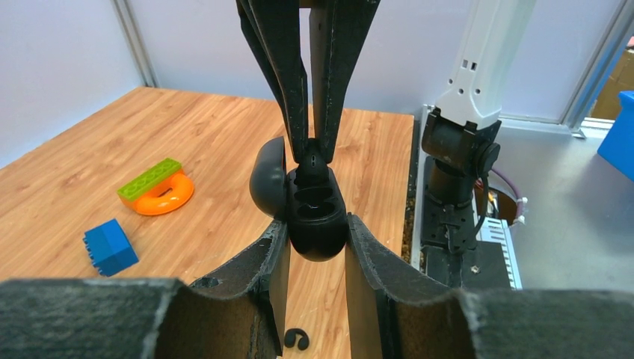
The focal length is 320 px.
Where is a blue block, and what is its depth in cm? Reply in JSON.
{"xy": [111, 252], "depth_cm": 38.7}
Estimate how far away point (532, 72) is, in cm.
63.1
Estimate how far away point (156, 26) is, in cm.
78.1
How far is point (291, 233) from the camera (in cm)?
12.4
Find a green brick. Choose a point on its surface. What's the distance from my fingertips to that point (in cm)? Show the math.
Where the fingertips would meet: at (319, 220), depth ≈ 14.9 cm
Green brick: at (168, 166), depth ≈ 51.3 cm
Ahead = object depth - fingertip depth = 51.3 - 14.9 = 36.4 cm
Right of the fingertips ≈ -24.5 cm
Down from the fingertips ≈ -4.3 cm
Straight-line distance = √(ahead² + right² + down²) = √(36.4² + (-24.5)² + (-4.3)²) = 44.1 cm
